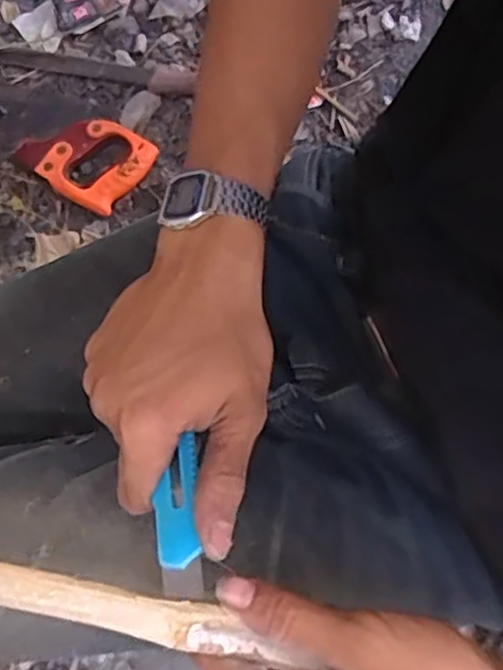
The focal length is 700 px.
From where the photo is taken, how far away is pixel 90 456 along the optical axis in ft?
1.58

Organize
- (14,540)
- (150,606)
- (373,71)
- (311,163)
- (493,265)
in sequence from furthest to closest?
(373,71)
(311,163)
(14,540)
(493,265)
(150,606)

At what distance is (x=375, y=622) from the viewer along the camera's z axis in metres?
0.33

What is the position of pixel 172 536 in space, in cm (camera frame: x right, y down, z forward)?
(-3.7, 8.9, 34.0)

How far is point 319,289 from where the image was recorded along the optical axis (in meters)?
0.47

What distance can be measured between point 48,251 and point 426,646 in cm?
61.7

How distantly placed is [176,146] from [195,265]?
55.0cm

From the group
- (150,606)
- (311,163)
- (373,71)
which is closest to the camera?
(150,606)

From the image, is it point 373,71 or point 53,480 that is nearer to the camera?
point 53,480

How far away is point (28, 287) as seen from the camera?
0.58m

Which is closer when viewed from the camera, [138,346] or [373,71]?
[138,346]

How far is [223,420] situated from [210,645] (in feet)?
0.33

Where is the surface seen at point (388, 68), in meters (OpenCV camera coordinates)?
(0.181, -0.351, 0.880)

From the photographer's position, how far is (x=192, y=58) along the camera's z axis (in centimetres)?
88.9

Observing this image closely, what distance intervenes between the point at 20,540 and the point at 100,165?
0.54 metres

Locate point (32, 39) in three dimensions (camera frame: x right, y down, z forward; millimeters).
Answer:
(-300, -403, 883)

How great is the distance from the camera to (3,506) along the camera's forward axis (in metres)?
0.44

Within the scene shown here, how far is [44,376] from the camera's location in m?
0.55

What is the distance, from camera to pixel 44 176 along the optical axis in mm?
816

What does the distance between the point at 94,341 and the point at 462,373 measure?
0.20 m

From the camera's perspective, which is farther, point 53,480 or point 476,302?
point 53,480

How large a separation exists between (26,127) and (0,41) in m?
0.14

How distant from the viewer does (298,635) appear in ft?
1.09
